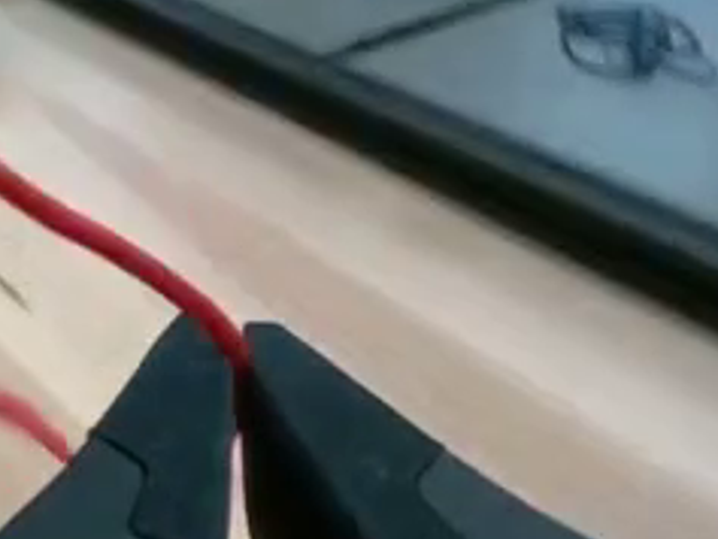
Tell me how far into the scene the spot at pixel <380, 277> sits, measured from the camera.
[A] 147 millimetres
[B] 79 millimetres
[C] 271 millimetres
[C]
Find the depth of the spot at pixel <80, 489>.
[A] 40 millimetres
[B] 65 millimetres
[B]
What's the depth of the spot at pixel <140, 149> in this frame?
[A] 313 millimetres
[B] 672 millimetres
[A]
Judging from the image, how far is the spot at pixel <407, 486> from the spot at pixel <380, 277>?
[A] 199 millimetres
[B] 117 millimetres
[A]
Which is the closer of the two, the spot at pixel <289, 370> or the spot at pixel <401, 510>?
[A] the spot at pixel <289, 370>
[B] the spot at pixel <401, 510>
[B]
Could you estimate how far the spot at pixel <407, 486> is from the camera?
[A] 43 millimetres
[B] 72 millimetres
[B]
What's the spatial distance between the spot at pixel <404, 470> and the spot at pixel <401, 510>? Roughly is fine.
6 millimetres
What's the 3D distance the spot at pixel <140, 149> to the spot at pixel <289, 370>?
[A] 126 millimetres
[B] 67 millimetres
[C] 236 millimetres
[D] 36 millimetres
[C]
